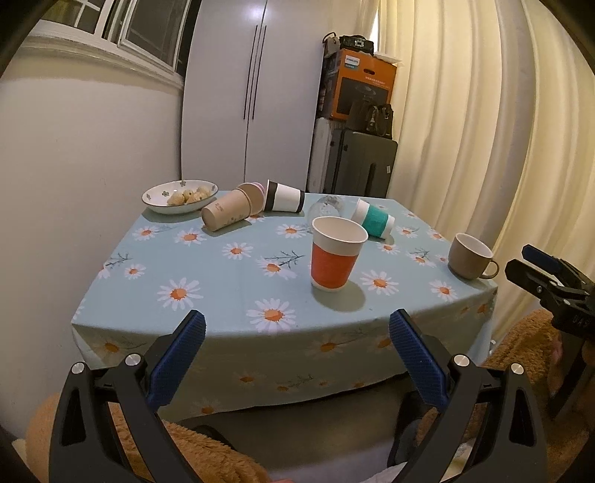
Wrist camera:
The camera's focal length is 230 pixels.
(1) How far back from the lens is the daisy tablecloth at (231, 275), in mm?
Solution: Around 328 mm
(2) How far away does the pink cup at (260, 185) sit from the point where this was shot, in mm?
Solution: Around 516 mm
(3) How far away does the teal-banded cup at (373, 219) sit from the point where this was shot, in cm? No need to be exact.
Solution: Around 47 cm
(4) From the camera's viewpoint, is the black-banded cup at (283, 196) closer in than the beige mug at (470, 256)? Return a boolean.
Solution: False
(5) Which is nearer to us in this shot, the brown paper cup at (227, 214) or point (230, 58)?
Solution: The brown paper cup at (227, 214)
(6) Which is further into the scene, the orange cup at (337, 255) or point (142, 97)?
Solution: Point (142, 97)
